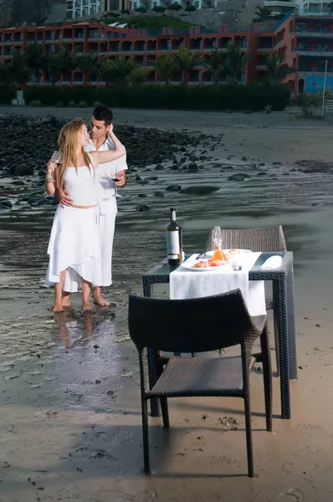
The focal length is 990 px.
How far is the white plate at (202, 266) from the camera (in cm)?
568.6
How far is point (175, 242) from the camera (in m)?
5.953
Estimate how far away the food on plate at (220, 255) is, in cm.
593.0
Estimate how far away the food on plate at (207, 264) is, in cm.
574.6
